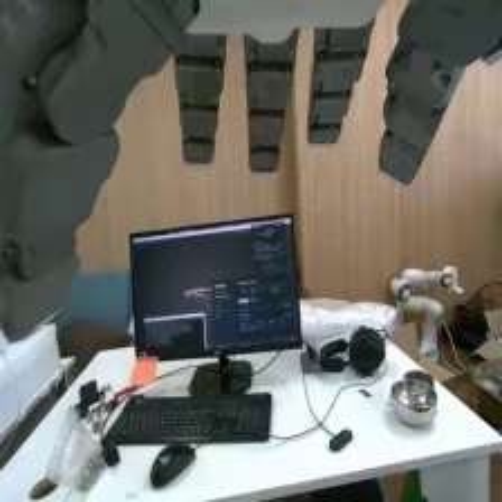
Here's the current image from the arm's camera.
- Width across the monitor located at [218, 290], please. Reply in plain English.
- 533 mm wide.
